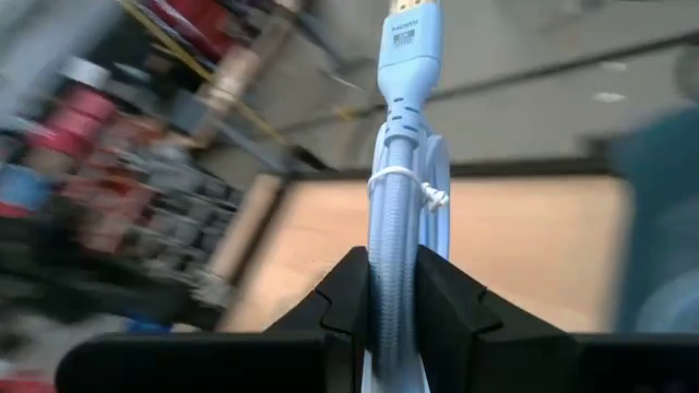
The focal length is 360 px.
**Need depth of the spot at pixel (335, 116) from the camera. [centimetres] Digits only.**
288.0

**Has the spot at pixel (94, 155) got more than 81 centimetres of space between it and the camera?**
yes

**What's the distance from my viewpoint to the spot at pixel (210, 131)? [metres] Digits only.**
2.260

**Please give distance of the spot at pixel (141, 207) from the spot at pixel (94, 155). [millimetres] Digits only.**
375

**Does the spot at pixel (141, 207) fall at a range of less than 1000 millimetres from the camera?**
no

